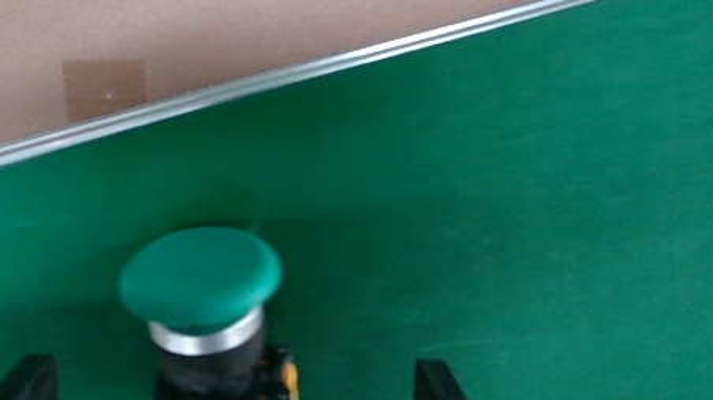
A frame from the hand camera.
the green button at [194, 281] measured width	39 millimetres.
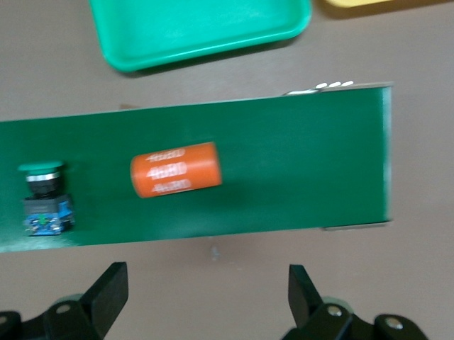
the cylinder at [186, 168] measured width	40 millimetres.
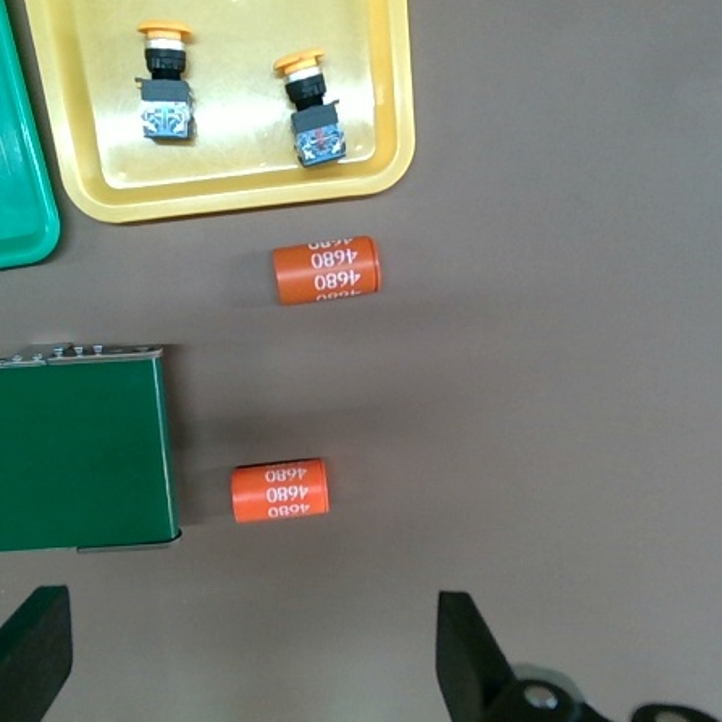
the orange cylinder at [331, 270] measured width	45 millimetres.
